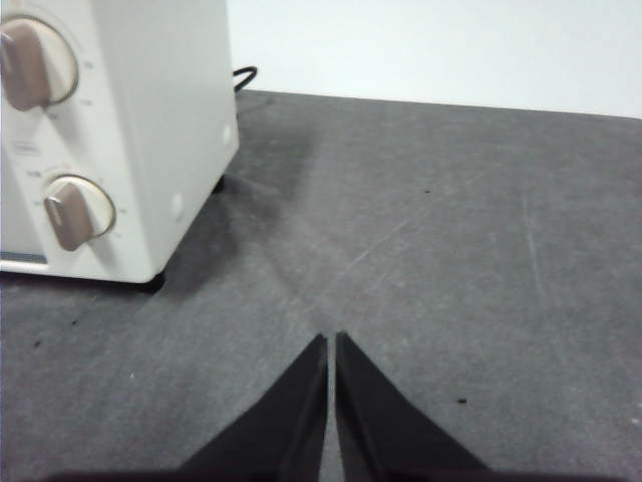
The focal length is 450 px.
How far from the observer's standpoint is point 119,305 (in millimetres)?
289

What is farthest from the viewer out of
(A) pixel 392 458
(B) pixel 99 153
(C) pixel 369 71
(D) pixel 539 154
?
(C) pixel 369 71

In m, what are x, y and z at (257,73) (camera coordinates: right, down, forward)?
(-0.096, -0.221, 0.604)

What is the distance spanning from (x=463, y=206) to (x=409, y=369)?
0.205 metres

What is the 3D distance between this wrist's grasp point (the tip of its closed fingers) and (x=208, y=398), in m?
0.141

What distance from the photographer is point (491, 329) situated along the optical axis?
28.7 centimetres

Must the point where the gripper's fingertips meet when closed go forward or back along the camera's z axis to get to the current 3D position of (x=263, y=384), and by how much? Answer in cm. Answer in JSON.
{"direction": "forward", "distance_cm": 12.2}

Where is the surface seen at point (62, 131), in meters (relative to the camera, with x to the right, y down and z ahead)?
(-0.126, -0.052, 0.216)

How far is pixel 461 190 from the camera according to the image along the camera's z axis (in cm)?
44.3

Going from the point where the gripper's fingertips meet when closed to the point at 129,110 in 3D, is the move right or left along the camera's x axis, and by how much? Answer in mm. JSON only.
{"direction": "left", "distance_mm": 97}

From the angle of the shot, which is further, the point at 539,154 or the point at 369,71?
the point at 369,71

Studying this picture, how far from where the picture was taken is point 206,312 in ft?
0.944

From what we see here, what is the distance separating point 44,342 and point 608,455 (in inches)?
12.05

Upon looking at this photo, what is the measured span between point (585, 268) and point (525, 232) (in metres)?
0.056

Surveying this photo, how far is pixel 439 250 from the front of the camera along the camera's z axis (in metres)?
0.356

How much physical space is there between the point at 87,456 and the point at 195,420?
49 mm

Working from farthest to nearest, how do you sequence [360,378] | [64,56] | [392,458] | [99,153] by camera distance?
[99,153] > [64,56] > [360,378] > [392,458]

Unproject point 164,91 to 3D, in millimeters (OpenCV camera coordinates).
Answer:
(-92, -83, 254)

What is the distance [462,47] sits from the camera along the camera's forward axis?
615mm

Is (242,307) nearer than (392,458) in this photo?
No

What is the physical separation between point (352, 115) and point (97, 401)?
473 mm

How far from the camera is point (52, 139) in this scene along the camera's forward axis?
219 millimetres

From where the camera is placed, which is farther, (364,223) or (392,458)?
(364,223)

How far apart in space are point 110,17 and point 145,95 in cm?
4.3

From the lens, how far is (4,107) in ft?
0.698

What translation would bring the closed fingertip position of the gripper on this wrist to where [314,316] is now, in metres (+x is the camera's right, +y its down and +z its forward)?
(-0.010, 0.020, 0.166)

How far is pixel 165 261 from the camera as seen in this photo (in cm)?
27.7
